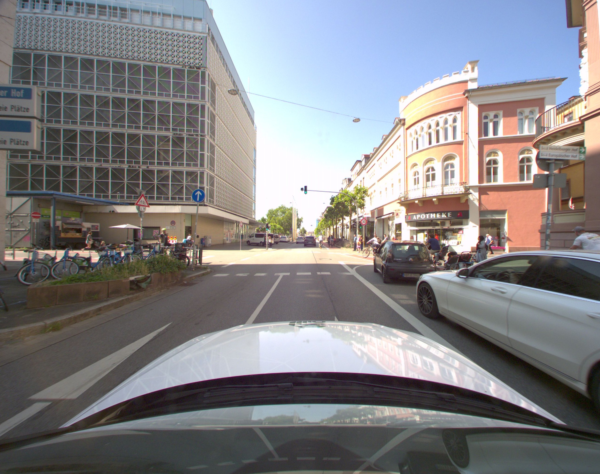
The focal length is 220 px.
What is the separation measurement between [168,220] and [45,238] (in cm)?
1026

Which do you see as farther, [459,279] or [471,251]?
[471,251]

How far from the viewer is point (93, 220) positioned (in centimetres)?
2475

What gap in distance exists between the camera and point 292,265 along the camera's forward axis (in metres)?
11.6

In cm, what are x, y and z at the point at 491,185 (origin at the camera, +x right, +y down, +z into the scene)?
(1590, -424, 1906)

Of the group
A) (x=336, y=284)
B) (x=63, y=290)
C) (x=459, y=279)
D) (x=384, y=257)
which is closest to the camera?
(x=459, y=279)

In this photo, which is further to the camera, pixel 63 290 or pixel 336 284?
pixel 336 284

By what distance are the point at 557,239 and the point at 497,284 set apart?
1043cm

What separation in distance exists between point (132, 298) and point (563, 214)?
1554 cm

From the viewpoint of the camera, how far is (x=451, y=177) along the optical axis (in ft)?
66.5

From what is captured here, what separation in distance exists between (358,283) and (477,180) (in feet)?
61.2

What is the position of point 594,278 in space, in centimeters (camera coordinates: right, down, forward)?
(264, 38, 204)

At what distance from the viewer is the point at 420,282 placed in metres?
4.66

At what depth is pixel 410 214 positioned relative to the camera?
2296cm

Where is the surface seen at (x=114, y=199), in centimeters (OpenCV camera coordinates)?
(-2253, -428, 2667)

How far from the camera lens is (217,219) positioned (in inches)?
1335

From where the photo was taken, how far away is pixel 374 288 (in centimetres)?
661

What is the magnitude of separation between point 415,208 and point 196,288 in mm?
21374

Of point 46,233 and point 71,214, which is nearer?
point 46,233

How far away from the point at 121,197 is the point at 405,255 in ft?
105

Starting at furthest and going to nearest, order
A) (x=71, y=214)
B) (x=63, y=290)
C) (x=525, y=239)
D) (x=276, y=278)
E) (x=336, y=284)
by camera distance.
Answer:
(x=71, y=214)
(x=525, y=239)
(x=276, y=278)
(x=336, y=284)
(x=63, y=290)

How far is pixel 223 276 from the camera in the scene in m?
8.78

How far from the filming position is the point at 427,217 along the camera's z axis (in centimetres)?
2114
